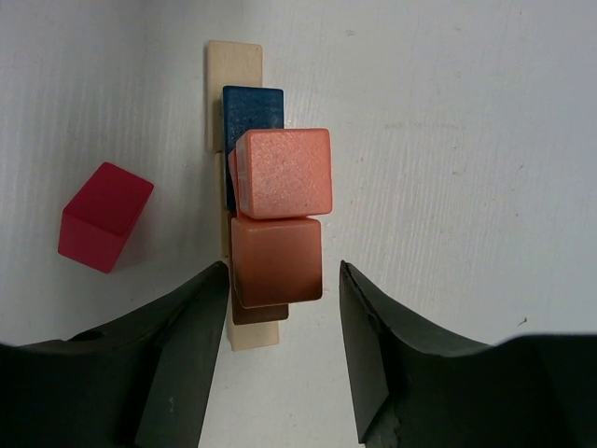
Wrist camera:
<question>If someone viewed this photo upside down, would the small orange cube located at (x=276, y=254) look lower than the blue block located at (x=249, y=107) to them?
1. yes
2. no</question>
<answer>2.</answer>
<question>A scan reads the image's pixels row by row starting from the top. Which does it reach first, the small orange cube located at (x=276, y=254) or the blue block located at (x=249, y=107)?
1. the blue block
2. the small orange cube</question>
<answer>1.</answer>
